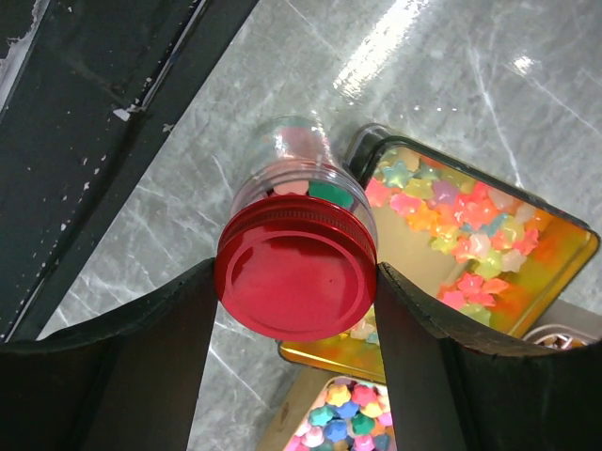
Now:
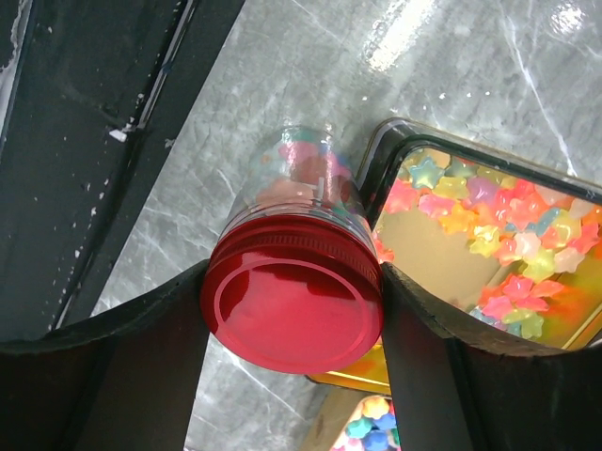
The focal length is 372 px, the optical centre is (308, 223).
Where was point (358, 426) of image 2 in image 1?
[321, 413]
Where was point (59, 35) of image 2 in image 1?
[78, 15]
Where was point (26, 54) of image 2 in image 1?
[43, 29]
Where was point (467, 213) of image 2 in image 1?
[431, 213]
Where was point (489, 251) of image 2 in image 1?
[448, 248]
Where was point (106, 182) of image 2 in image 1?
[103, 158]
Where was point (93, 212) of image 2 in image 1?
[86, 187]
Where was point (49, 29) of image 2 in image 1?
[69, 8]
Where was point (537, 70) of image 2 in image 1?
[495, 95]
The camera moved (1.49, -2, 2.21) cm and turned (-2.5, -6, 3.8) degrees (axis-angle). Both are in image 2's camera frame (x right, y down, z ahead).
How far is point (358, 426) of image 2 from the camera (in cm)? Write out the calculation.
In image 1: (321, 413)
Lens distortion: small
Without the rotation = (321, 413) rotated by (2.5, 6, -3.8) degrees = (372, 392)
Disparity in y = 392 - 426 = -34 px
Pixels from centre = 392 - 223 = 169 px
Depth = (focal length * move down - pixels from centre * move ahead) / disparity = (372 * (-2) - 169 * 2.21) / (-34) = (-744 - 373.49) / (-34) = -1117.49 / (-34) = 32.9 cm
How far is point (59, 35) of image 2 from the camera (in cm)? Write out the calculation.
In image 1: (78, 15)
Lens distortion: small
Without the rotation = (78, 15) rotated by (2.5, 6, -3.8) degrees = (111, 20)
Disparity in x = 111 - 59 = 52 px
Pixels from centre = 111 - 308 = -197 px
Depth = (focal length * move right - pixels from centre * move ahead) / disparity = (372 * 1.49 - (-197) * 2.21) / 52 = (554.28 - (-435.37)) / 52 = 989.65 / 52 = 19.0 cm
